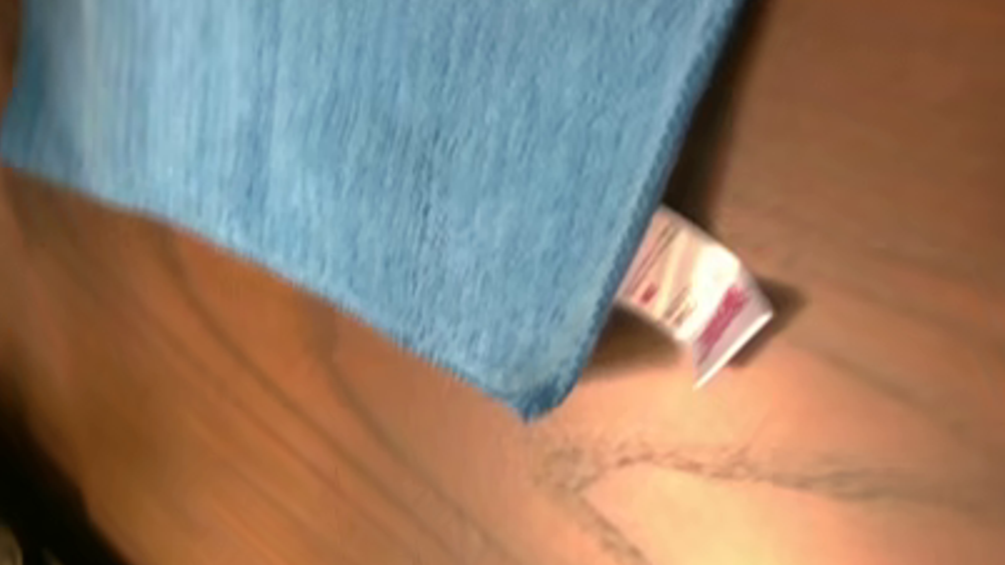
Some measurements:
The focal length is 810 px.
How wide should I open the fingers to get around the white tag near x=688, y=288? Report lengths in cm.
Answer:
The white tag near x=688, y=288: about 2.9 centimetres.
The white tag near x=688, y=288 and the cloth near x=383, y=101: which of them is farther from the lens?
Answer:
My answer is the cloth.
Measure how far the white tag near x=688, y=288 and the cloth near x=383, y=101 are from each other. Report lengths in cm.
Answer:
Best guess: 9.8 centimetres.
